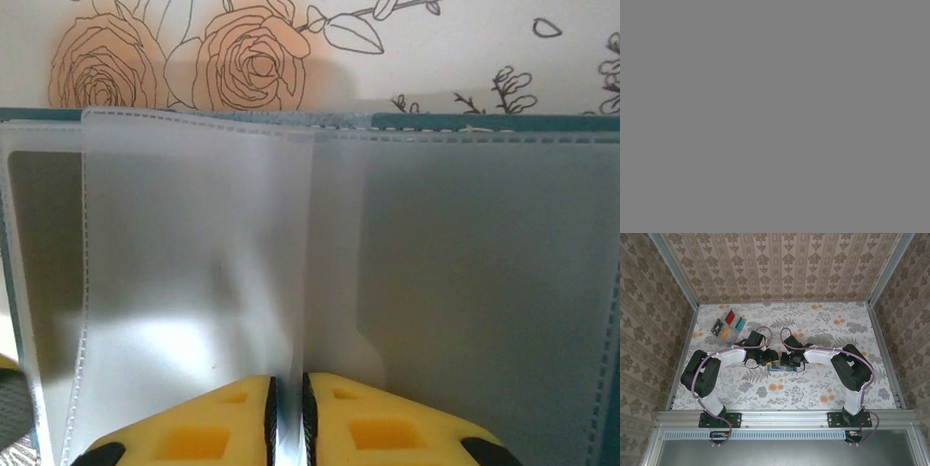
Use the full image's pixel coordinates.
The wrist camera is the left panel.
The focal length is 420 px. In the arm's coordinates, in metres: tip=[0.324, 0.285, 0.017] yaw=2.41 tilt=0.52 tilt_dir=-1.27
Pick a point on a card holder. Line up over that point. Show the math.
Card holder: pixel (477, 119)
Going straight down, the gripper lands at: (290, 392)
Offset right in the picture ≈ 0.034 m
Offset up in the picture ≈ 0.057 m
Picture right, in the arm's axes = (cos(yaw), sin(yaw)) = (cos(2.41), sin(2.41)) = (-0.744, 0.668)
Picture up, in the arm's axes = (-sin(yaw), cos(yaw)) = (-0.668, -0.744)
Move = offset right × picture right + offset up × picture up = 0.034 × (-0.744, 0.668) + 0.057 × (-0.668, -0.744) = (-0.063, -0.020) m
New position = tip + move = (0.324, 0.285) + (-0.063, -0.020) = (0.261, 0.265) m
Length of the move = √((-0.063)² + (-0.020)²) = 0.066 m
Lined up before moving (within 0.02 m)? 0.066 ≥ 0.02, so no
